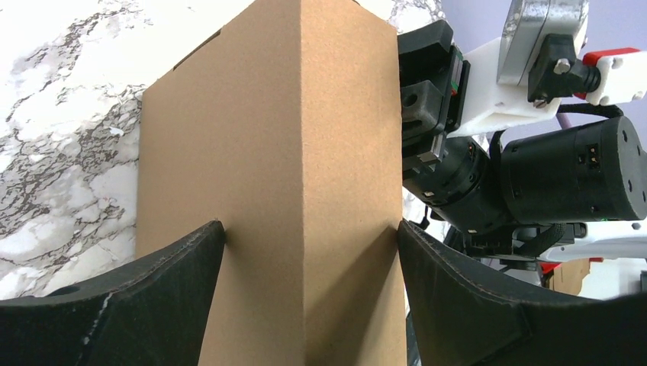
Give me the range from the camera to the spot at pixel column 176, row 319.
approximately 10.1 centimetres
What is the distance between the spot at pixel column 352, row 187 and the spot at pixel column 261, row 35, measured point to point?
approximately 7.5 centimetres
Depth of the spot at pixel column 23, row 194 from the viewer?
approximately 20.0 centimetres
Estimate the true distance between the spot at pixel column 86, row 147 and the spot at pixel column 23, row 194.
approximately 4.5 centimetres
